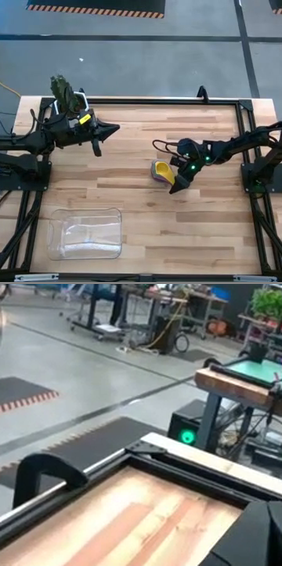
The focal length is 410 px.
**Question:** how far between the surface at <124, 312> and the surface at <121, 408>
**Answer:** Approx. 2.85 m

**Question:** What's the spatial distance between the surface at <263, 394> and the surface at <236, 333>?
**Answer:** Approx. 4.36 m

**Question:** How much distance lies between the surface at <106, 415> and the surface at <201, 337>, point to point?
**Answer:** Approx. 3.05 m

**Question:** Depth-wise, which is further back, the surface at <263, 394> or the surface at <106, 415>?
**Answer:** The surface at <106, 415>

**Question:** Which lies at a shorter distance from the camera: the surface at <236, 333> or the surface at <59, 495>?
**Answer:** The surface at <59, 495>

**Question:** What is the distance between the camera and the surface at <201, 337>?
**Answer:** Approx. 6.01 m

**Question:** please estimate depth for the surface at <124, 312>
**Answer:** Approx. 6.15 m

